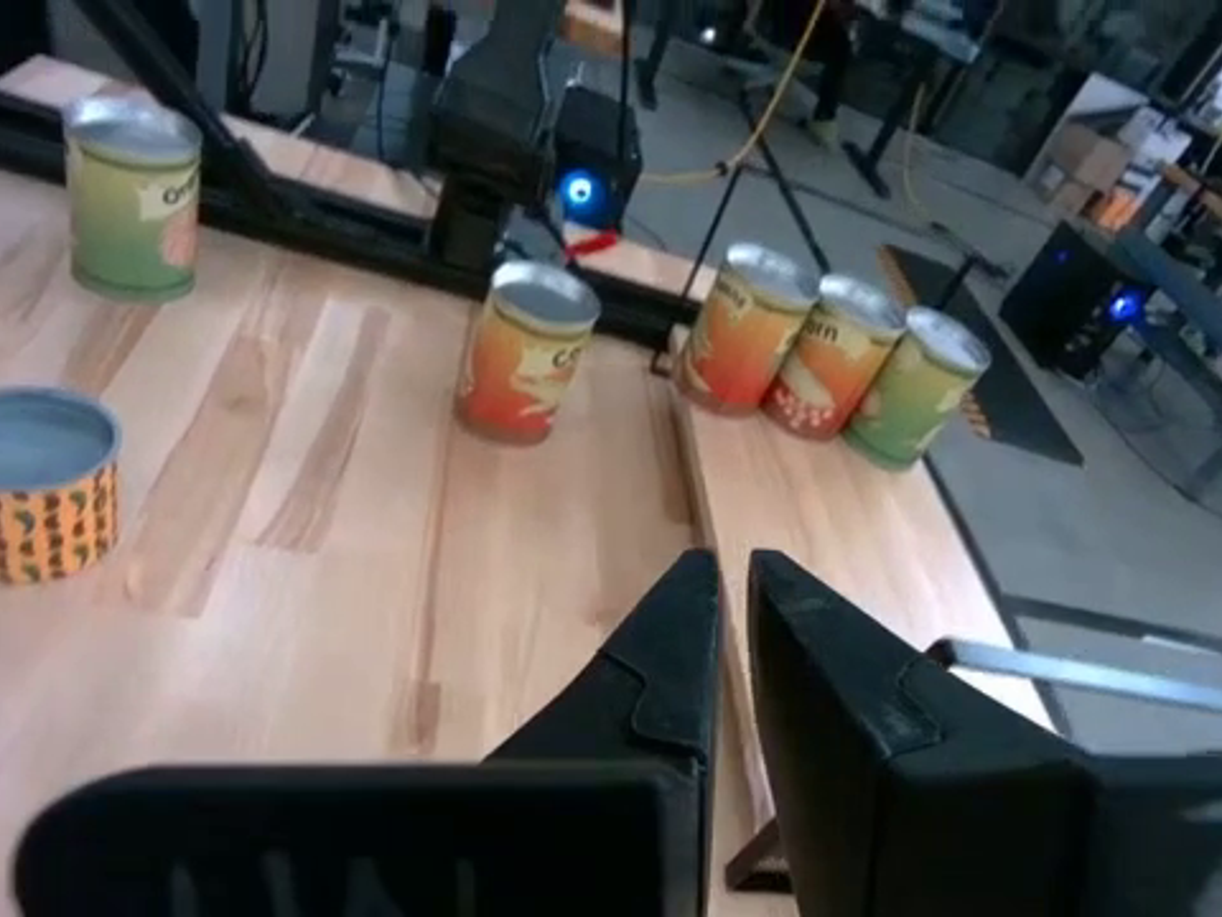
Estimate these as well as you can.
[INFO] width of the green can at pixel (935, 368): 57 millimeters
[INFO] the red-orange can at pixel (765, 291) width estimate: 63 millimeters
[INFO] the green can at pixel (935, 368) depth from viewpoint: 558 millimeters
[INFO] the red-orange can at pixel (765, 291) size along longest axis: 111 millimeters
